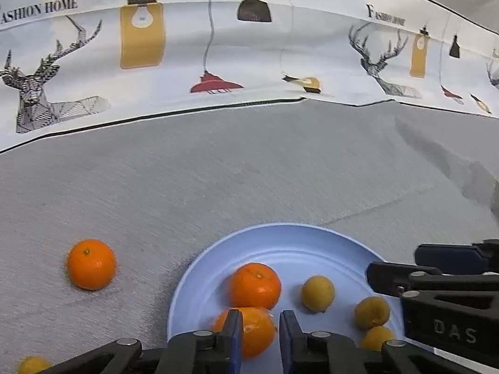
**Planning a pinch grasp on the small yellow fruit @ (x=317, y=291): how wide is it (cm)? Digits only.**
2.6

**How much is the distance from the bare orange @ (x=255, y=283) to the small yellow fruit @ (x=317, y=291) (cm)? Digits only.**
5.1

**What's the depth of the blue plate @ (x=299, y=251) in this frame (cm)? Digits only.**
29.6

